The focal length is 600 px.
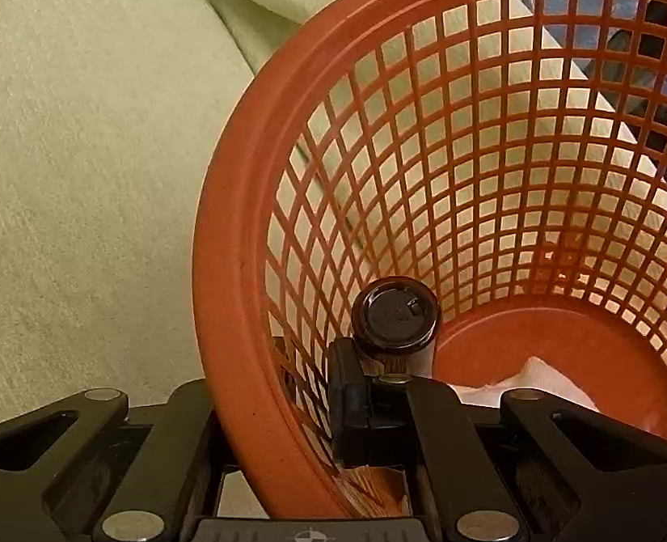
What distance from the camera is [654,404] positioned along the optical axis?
0.234 meters

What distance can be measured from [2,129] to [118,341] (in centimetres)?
9.6

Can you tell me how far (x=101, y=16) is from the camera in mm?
302

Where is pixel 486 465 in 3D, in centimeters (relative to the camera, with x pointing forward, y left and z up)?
(7.2, -1.9, -2.5)

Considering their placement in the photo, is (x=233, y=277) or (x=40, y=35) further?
(x=40, y=35)

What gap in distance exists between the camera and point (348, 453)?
95 mm

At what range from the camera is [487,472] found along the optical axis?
0.232 ft

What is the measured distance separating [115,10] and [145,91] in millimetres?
72

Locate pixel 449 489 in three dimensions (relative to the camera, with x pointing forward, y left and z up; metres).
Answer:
(0.067, -0.014, -0.026)

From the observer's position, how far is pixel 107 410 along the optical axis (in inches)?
3.15

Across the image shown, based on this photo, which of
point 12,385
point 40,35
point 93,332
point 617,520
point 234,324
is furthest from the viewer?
point 40,35

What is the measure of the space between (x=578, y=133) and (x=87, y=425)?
193mm

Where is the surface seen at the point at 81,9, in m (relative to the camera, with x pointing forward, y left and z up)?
(0.291, 0.140, 0.141)

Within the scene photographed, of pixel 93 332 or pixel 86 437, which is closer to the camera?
pixel 86 437

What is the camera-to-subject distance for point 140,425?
0.083 meters

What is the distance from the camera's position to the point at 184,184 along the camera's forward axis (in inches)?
10.80

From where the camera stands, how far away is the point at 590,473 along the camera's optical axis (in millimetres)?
66

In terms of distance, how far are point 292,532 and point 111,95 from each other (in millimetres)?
259

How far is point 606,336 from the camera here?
257mm

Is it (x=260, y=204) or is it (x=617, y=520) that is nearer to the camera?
(x=617, y=520)

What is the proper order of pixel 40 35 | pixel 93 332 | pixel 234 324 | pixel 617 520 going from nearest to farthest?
pixel 617 520
pixel 234 324
pixel 93 332
pixel 40 35

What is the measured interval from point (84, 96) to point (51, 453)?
227 millimetres

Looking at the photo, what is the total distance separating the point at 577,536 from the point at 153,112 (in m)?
0.283
